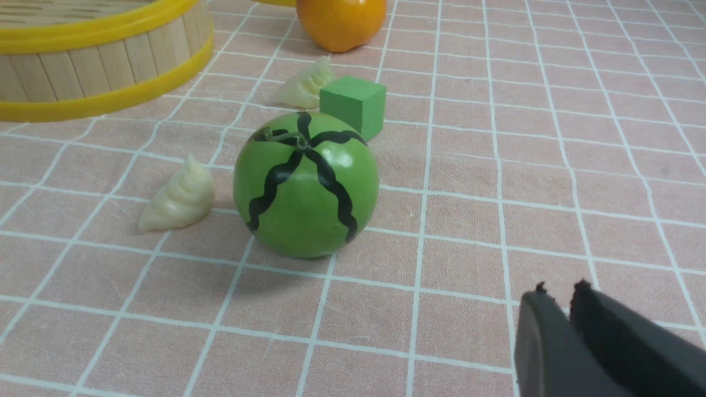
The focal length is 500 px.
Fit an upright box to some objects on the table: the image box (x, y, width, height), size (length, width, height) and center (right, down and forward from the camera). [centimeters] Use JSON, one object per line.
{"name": "green toy watermelon", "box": [233, 111, 146, 147], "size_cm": [6.8, 4.5, 7.5], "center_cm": [-2.3, 0.3, 25.5]}
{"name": "white toy dumpling", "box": [138, 154, 78, 79], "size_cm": [4.5, 2.3, 2.4], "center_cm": [-9.9, 0.3, 29.0]}

